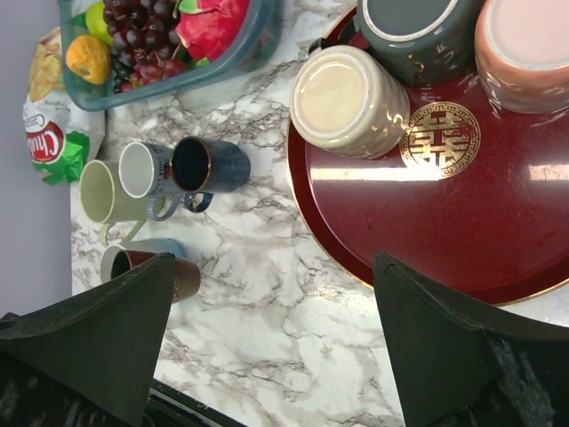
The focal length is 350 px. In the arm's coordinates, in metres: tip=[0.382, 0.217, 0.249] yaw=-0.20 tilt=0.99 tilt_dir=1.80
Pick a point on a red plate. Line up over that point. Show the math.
Red plate: at (465, 202)
Spot straight below the gripper: (404, 232)
Error right in the image ≈ 0.053 m
Error up in the image ≈ 0.028 m
Image right, in the arm's axes = (cos(yaw), sin(yaw)) = (cos(-0.20), sin(-0.20)) = (0.980, -0.199)
Image up, in the arm's axes = (-sin(yaw), cos(yaw)) = (0.199, 0.980)
Move = error right × image right + error up × image up = 0.053 × (0.980, -0.199) + 0.028 × (0.199, 0.980) = (0.058, 0.017) m
New position = tip + move = (0.382, 0.217) + (0.058, 0.017) = (0.440, 0.234) m
Length of the move = √(0.058² + 0.017²) = 0.060 m
Lined up before moving (within 0.02 m)? 0.060 ≥ 0.02, so no
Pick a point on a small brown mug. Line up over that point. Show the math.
Small brown mug: at (187, 282)
Spot straight below the gripper: (404, 232)
Error right in the image ≈ -0.264 m
Error up in the image ≈ -0.067 m
Image right, in the arm's axes = (cos(yaw), sin(yaw)) = (cos(-0.20), sin(-0.20)) = (0.980, -0.199)
Image up, in the arm's axes = (-sin(yaw), cos(yaw)) = (0.199, 0.980)
Move = error right × image right + error up × image up = -0.264 × (0.980, -0.199) + (-0.067) × (0.199, 0.980) = (-0.272, -0.013) m
New position = tip + move = (0.382, 0.217) + (-0.272, -0.013) = (0.110, 0.204) m
Length of the move = √((-0.272)² + (-0.013)²) = 0.272 m
Lined up before moving (within 0.02 m)? 0.272 ≥ 0.02, so no
